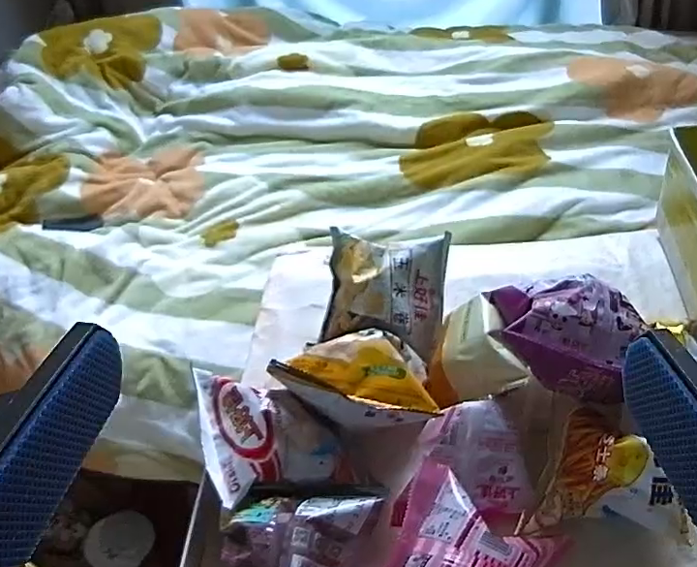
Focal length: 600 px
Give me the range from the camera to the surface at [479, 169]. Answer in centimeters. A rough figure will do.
96 cm.
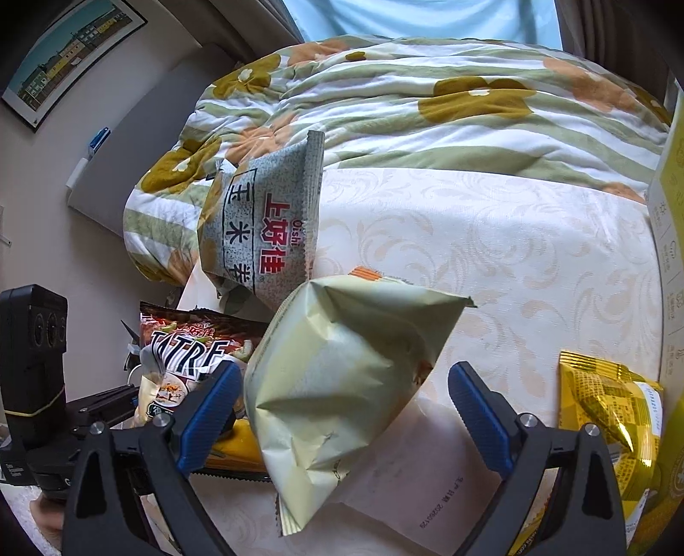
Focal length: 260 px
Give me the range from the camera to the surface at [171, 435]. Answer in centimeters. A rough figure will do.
6 cm.
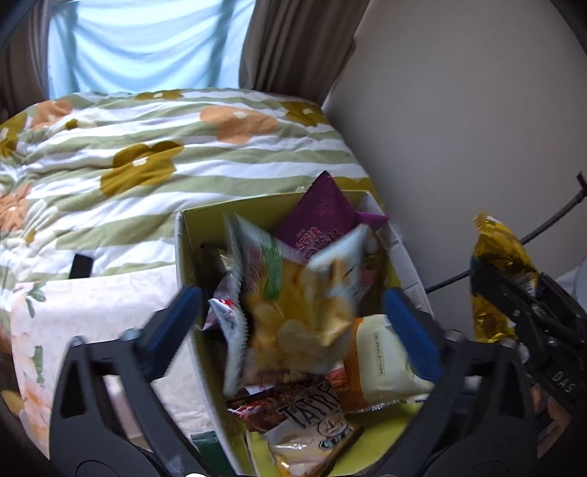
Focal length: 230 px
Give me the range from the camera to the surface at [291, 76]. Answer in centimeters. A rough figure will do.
111 cm.
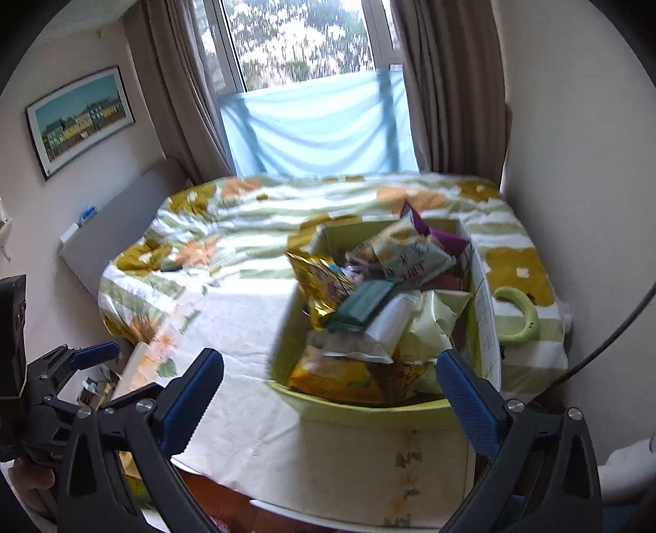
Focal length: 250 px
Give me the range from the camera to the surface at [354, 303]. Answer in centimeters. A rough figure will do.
27 cm.
